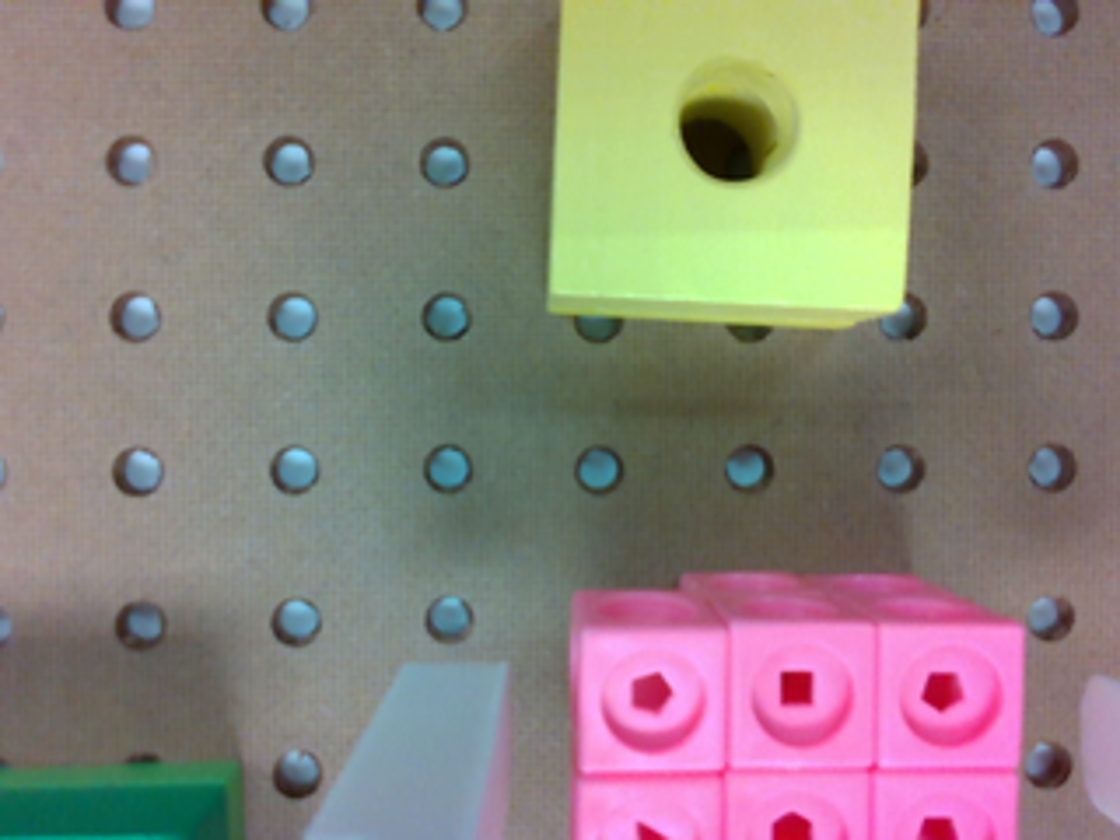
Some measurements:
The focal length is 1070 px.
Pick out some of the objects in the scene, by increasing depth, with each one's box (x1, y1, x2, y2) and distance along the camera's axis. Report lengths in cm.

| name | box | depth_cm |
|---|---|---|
| green plastic block | [0, 763, 245, 840] | 16.5 |
| yellow block with hole | [550, 0, 920, 329] | 17.8 |

